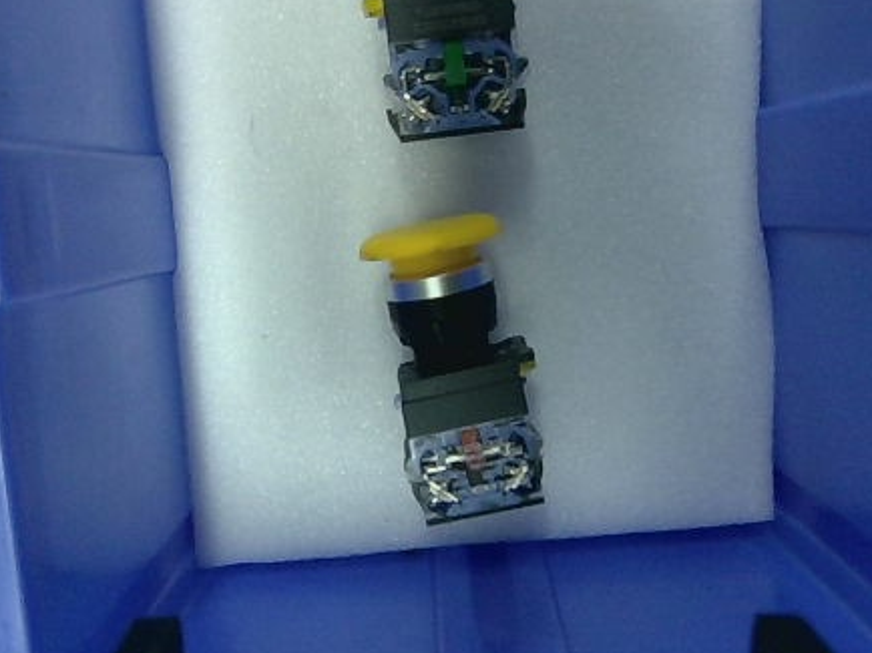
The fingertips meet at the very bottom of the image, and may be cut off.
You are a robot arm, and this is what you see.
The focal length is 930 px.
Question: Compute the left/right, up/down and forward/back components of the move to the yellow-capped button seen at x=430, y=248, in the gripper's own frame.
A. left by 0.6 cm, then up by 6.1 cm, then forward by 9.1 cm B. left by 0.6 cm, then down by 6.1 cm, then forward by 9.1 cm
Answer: A

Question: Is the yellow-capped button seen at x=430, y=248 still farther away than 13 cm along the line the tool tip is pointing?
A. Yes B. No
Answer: B

